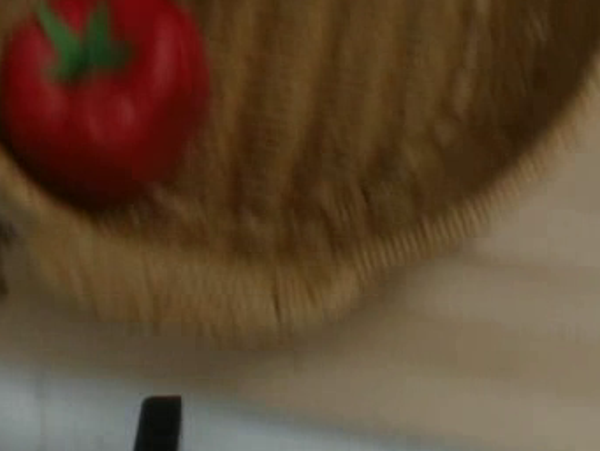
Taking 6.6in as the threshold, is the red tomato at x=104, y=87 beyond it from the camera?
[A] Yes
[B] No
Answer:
A
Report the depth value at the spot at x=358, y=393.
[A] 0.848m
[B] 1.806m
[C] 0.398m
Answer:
C
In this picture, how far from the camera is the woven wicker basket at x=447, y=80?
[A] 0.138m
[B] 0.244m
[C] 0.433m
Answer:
C
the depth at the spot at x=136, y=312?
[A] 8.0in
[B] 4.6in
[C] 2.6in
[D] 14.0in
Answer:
D
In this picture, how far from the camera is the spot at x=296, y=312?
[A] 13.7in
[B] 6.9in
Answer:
A
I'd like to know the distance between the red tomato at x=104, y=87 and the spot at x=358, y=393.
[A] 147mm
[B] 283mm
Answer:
A
